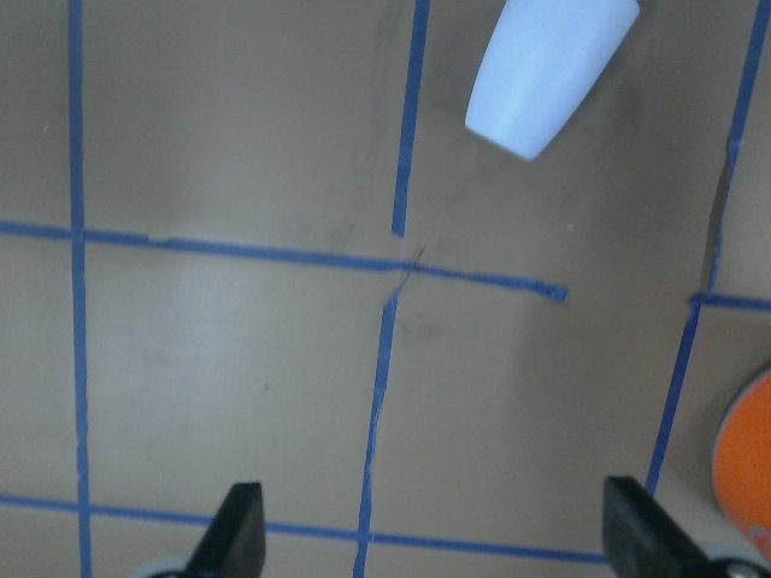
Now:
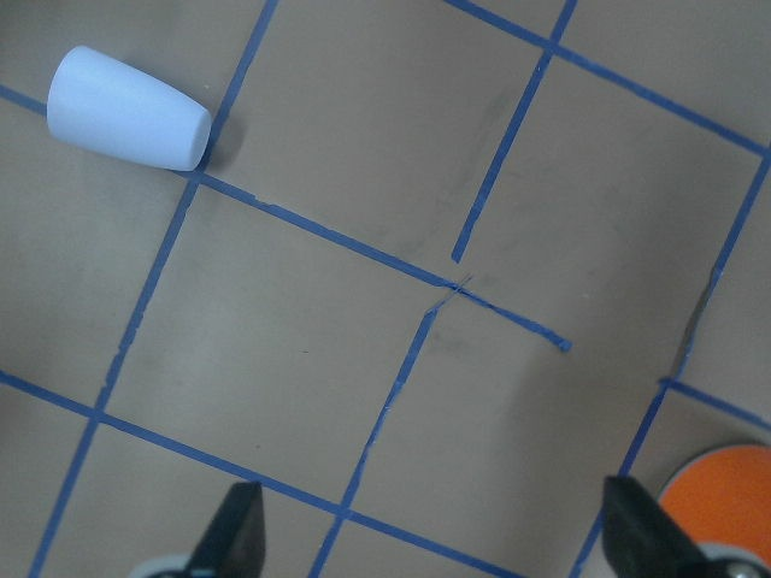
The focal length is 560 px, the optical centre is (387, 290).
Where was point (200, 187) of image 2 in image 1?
[87, 244]
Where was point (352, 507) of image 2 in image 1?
[372, 530]
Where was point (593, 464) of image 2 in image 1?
[632, 414]
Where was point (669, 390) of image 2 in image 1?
[703, 308]
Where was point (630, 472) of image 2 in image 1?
[676, 414]
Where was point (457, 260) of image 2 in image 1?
[400, 233]
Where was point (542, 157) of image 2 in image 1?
[465, 73]
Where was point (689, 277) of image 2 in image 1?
[698, 162]
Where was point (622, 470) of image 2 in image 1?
[665, 414]
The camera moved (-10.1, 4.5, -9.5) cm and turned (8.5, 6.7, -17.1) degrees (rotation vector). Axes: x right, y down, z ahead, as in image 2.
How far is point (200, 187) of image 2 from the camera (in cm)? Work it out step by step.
Same point in image 1: (87, 244)
Lens distortion: small
With the camera's turn undone = (87, 244) rotated by (-8.5, -6.7, 17.1) degrees = (19, 224)
Shift in x = 19 - 200 = -181 px
Pixels from centre = 19 - 387 = -368 px
Depth = (focal length * move right - pixels from centre * move ahead) / shift = (560 * (-10.1) - (-368) * (-9.5)) / (-181) = (-5656 - 3496) / (-181) = -9152 / (-181) = 50.6 cm
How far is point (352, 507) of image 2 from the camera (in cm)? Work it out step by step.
Same point in image 1: (372, 530)
Lens distortion: small
With the camera's turn undone = (372, 530) rotated by (-8.5, -6.7, 17.1) degrees = (213, 613)
Shift in x = 213 - 352 = -139 px
Pixels from centre = 213 - 387 = -174 px
Depth = (focal length * move right - pixels from centre * move ahead) / shift = (560 * (-10.1) - (-174) * (-9.5)) / (-139) = (-5656 - 1653) / (-139) = -7309 / (-139) = 52.6 cm
